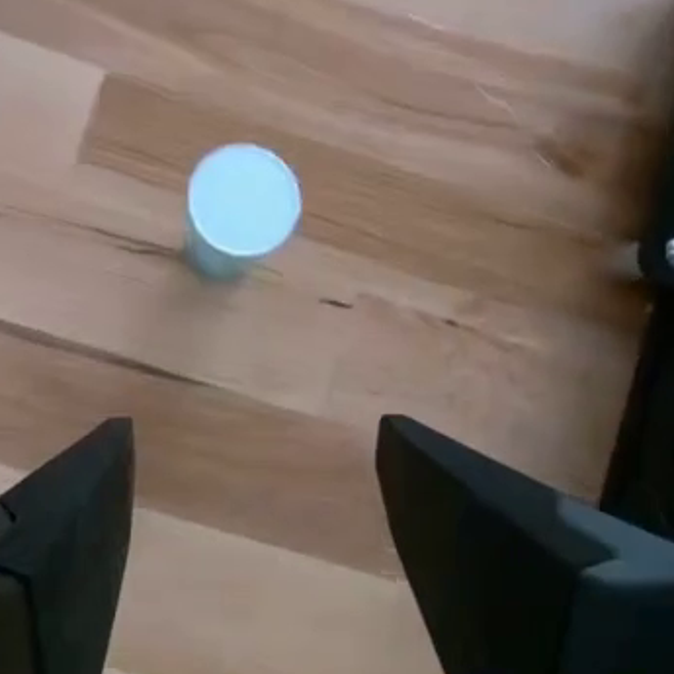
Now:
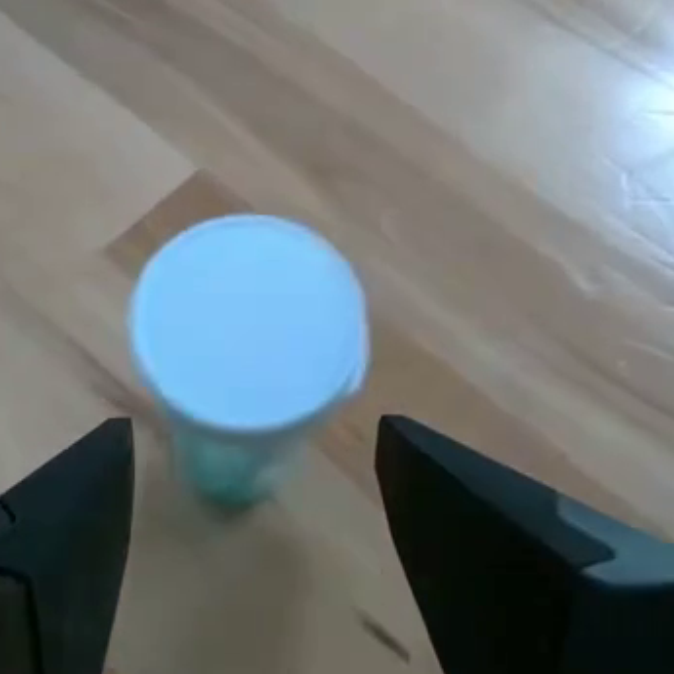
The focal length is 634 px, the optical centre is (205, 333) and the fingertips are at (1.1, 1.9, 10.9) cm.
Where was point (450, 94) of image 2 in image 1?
out of view
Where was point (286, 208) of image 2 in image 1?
[187, 80]
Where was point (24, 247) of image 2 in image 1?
[20, 180]
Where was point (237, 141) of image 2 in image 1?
[122, 37]
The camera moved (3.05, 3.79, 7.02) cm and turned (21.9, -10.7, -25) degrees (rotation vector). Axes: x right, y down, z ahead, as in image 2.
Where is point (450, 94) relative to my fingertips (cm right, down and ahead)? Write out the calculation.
In image 1: out of view, so can't triangulate
Estimated depth ≈ 16.4 cm
Right of the camera = (x − centre x) × depth ÷ focal length = (450 − 205) × 16.4 ÷ 634 = 6.3 cm
Down from the camera = (y − centre y) × depth ÷ focal length = (94 − 333) × 16.4 ÷ 634 = -6.2 cm
From the fingertips = (right, down, depth) − fingertips = (6.3, -6.2, 16.4) − (1.1, 1.9, 10.9) = (5.2, -8.1, 5.5) cm
Between the fingers? no
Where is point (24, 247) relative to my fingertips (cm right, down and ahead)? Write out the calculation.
In image 1: (20, 180)
Lens distortion: small
Corrected for the turn = (20, 180) rotated by (-21.9, 10.7, 25) degrees = (170, 385)
Disparity in x = 170 − 24 = 146 px
Pixels from centre = 170 − 205 = -35 px
Depth = (focal length × move right − pixels from centre × move ahead) ÷ disparity = (634 × 3.05 − (-35) × 7.02) ÷ 146 = (1933.7 − (-245.7)) ÷ 146 = 2179.4 ÷ 146 = 14.9 cm
Right of the camera = (x − centre x) × depth ÷ focal length = (24 − 205) × 14.9 ÷ 634 = -4.3 cm
Down from the camera = (y − centre y) × depth ÷ focal length = (247 − 333) × 14.9 ÷ 634 = -2.0 cm
From the fingertips = (right, down, depth) − fingertips = (-4.3, -2.0, 14.9) − (1.1, 1.9, 10.9) = (-5.4, -3.9, 4.0) cm
Between the fingers? no
